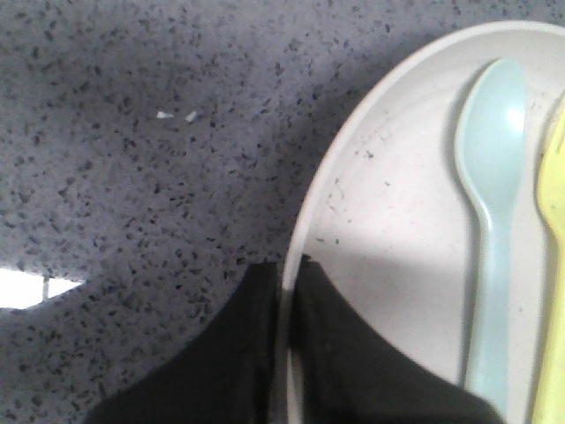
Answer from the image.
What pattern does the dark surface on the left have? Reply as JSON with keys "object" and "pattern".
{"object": "dark surface", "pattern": "speckled"}
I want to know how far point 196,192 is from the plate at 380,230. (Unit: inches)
2.5 inches
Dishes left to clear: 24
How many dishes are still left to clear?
24 dishes
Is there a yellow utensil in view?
Yes, at the right edge.
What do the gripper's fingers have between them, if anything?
The rim of a white plate is between the dark fingers.
